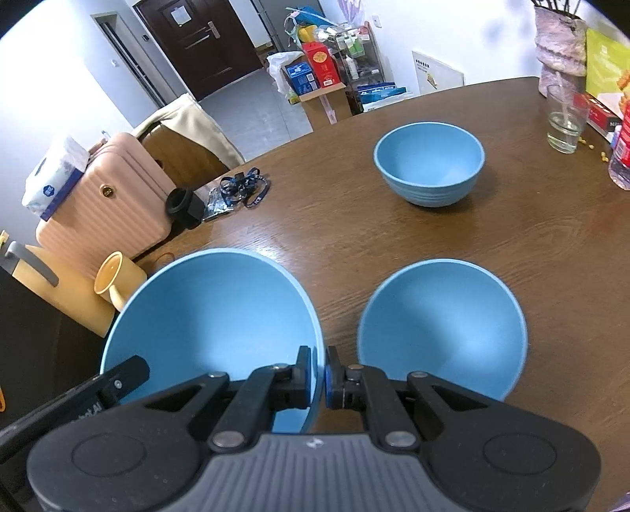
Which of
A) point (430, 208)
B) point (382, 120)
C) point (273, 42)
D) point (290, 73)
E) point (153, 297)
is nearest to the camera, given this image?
point (153, 297)

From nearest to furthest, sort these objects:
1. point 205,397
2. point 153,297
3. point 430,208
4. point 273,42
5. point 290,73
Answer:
1. point 205,397
2. point 153,297
3. point 430,208
4. point 290,73
5. point 273,42

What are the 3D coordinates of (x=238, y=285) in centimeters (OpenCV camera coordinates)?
(-5.1, 0.1, 18.6)

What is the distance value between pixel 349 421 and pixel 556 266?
1.014 feet

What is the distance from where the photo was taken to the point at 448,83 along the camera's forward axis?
3.179 feet

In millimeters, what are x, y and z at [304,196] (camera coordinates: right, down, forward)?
(-20, -144, 472)

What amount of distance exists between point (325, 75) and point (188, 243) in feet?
5.133

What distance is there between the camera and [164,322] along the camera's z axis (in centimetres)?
17.7

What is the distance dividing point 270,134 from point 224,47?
2.685 meters

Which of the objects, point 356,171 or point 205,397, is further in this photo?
point 356,171

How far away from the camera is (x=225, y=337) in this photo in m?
0.195

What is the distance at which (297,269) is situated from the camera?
40.1cm

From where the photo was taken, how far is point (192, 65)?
3.264 m

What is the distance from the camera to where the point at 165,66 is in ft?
9.755

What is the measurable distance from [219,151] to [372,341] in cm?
65.5

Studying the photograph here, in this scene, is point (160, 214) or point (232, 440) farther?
point (160, 214)

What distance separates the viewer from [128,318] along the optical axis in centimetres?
15.6

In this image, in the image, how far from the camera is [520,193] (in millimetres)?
335

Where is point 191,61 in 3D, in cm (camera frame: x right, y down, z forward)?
(-191.5, -339.3, 320.0)

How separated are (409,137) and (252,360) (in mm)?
377

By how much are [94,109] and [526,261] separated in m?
2.978

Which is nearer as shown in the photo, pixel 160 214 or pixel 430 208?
pixel 430 208

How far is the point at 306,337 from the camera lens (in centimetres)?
16.7
